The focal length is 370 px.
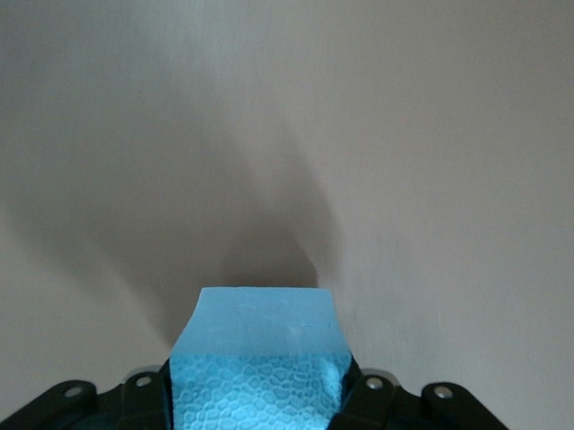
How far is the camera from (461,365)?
0.196 meters

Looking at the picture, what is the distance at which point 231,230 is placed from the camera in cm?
17.4

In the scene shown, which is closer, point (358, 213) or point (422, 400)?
point (422, 400)

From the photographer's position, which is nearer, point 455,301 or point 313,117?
point 313,117

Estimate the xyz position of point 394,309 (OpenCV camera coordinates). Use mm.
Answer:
(55, 48, 187)

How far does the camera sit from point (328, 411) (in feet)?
0.390

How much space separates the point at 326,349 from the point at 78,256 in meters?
0.125

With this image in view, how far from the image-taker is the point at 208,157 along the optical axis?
0.168 metres

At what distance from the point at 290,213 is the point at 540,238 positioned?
0.130m

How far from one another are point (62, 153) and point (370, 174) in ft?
0.462

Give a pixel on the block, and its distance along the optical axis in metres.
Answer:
(257, 333), 0.128 metres

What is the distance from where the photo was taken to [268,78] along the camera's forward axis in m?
0.165

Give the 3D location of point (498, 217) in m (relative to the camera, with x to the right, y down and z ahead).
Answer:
(0.107, 0.001, 0.183)

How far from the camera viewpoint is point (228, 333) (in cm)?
12.7

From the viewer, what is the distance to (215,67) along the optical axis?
0.533ft

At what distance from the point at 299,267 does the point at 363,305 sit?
3.9cm

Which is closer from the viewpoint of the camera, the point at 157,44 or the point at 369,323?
the point at 157,44

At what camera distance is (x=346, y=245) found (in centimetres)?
17.9
